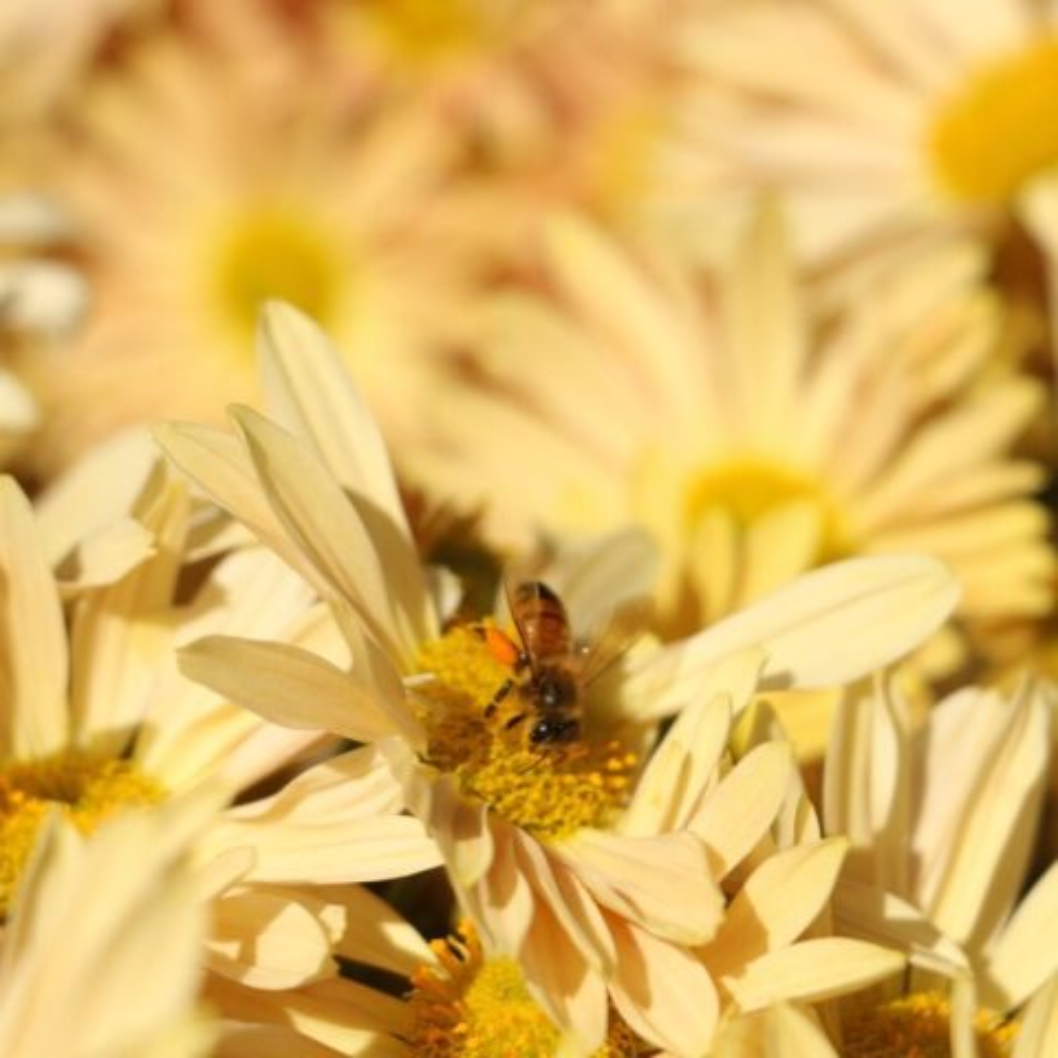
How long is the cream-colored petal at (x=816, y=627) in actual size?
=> 2.5 cm
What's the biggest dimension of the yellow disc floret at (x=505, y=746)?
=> 1.8 cm
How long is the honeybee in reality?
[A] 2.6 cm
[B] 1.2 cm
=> [B]
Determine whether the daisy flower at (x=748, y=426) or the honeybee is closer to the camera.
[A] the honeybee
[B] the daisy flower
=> [A]
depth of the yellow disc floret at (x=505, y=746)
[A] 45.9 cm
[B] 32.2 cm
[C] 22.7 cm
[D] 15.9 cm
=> [C]
